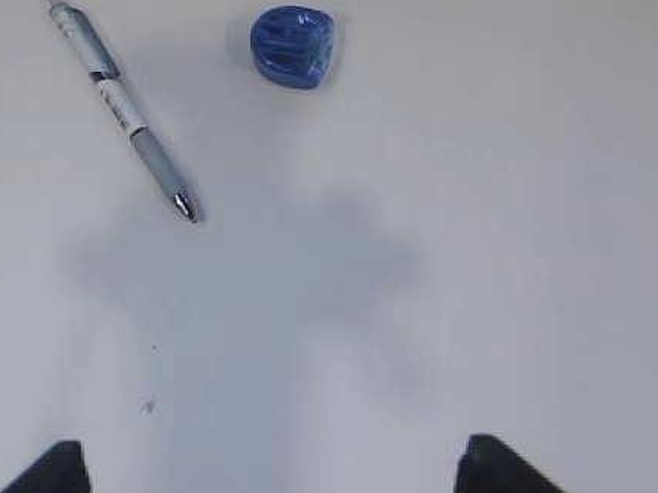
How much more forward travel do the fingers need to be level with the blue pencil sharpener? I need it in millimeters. roughly 298 mm
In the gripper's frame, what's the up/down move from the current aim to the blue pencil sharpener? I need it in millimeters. up: 40 mm
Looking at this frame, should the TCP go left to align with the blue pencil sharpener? no
